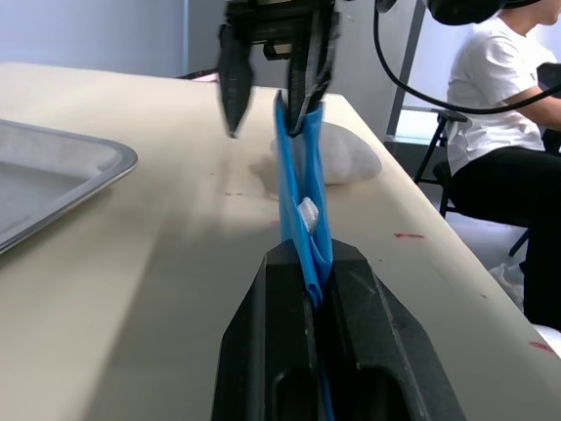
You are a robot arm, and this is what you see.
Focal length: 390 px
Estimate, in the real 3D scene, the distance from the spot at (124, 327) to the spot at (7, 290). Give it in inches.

around 2.5 in

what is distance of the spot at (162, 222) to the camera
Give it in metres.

around 0.235 m

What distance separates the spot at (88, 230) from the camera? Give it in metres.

around 0.219 m

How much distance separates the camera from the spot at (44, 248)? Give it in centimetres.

around 19.9 cm

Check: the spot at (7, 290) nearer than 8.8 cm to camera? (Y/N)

N

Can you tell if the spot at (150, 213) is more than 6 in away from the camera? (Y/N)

Y

